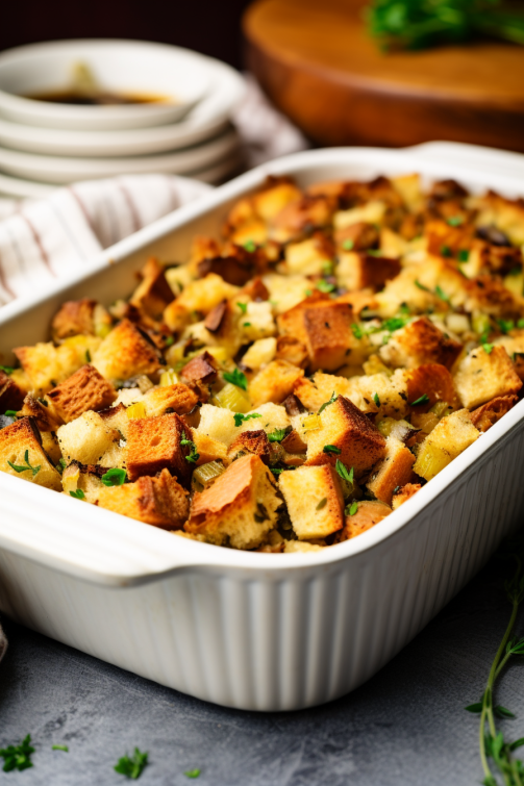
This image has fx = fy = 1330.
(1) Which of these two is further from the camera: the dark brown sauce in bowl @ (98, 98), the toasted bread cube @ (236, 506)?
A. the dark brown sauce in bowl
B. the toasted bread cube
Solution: A
